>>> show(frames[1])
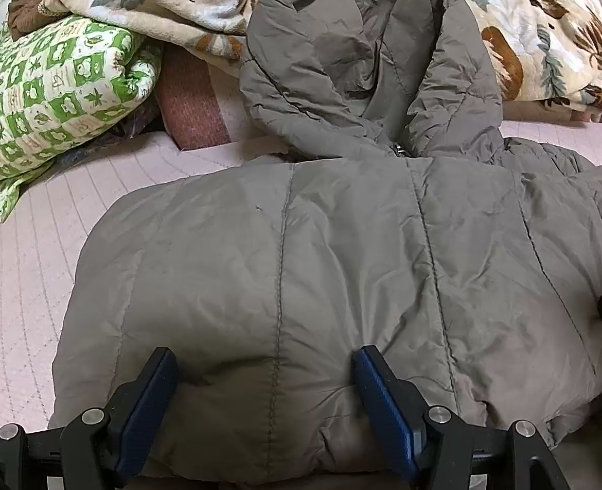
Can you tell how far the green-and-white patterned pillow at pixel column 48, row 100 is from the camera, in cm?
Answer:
26.9 centimeters
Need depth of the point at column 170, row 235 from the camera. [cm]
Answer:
15.8 centimeters
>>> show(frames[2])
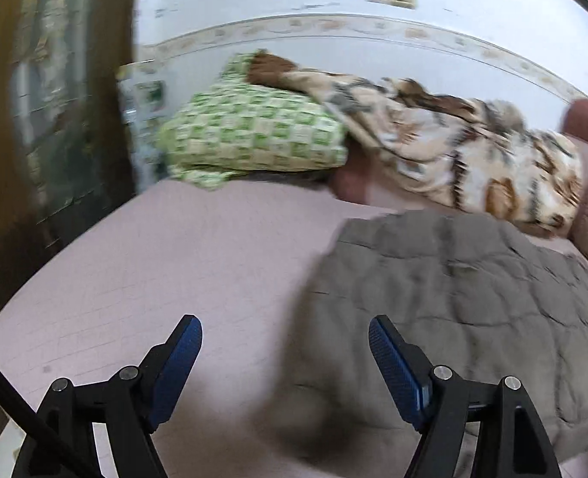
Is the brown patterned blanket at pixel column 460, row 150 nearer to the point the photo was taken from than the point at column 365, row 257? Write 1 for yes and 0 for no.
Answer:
0
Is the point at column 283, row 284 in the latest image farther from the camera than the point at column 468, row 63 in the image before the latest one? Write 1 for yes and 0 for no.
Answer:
1
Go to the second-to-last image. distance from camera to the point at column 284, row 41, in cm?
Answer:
24.0 centimeters
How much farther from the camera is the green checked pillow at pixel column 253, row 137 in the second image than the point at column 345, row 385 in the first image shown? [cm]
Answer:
49.4 centimeters
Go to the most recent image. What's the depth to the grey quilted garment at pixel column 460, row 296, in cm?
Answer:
20.1 centimeters
